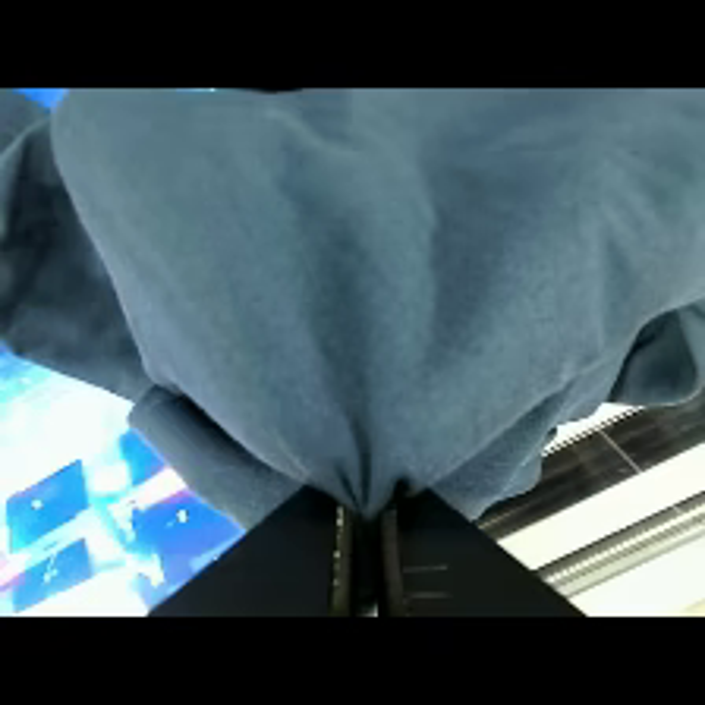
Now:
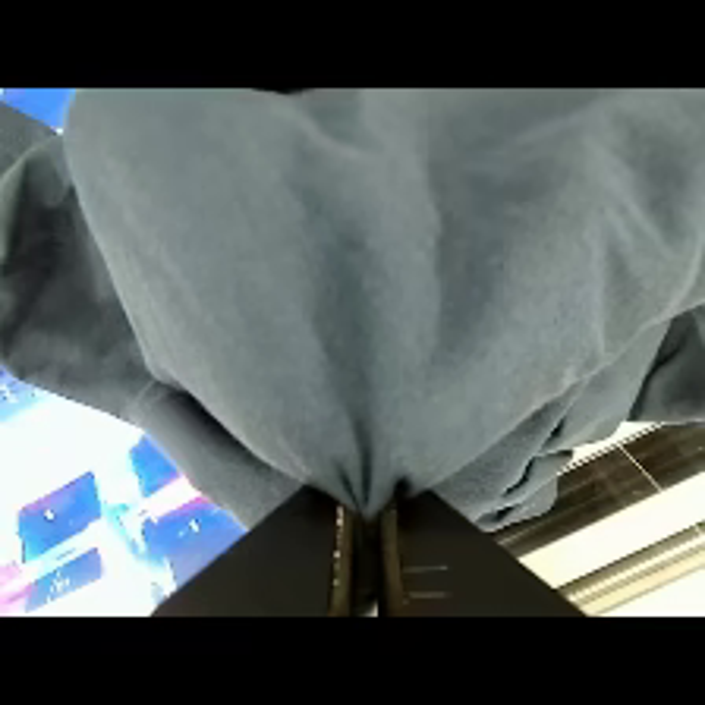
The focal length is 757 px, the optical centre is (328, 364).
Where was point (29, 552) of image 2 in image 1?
[17, 542]
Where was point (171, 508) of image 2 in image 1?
[159, 498]
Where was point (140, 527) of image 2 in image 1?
[128, 517]
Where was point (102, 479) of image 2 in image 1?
[90, 468]
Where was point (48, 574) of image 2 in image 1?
[36, 565]
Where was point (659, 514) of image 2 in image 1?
[637, 495]
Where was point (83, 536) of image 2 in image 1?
[70, 526]
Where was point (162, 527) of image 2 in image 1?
[150, 517]
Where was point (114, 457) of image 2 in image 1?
[103, 444]
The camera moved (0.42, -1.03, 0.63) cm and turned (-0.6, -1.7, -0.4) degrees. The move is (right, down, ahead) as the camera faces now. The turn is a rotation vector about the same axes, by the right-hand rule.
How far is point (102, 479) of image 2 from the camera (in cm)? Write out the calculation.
In image 1: (90, 468)
Lens distortion: small
Corrected for the turn = (90, 468) rotated by (0.6, 1.7, 0.4) degrees = (114, 457)
Shift in y = 457 - 479 = -22 px
Pixels from centre = 457 - 364 = 93 px
Depth = (focal length * move down - pixels from centre * move ahead) / shift = (757 * (-1.03) - 93 * 0.63) / (-22) = (-779.71 - 58.59) / (-22) = -838.3 / (-22) = 38.1 cm
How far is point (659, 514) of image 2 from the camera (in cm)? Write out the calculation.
In image 1: (637, 495)
Lens distortion: small
Corrected for the turn = (637, 495) rotated by (0.6, 1.7, 0.4) degrees = (662, 491)
Shift in y = 491 - 514 = -23 px
Pixels from centre = 491 - 364 = 127 px
Depth = (focal length * move down - pixels from centre * move ahead) / shift = (757 * (-1.03) - 127 * 0.63) / (-23) = (-779.71 - 80.01) / (-23) = -859.72 / (-23) = 37.4 cm
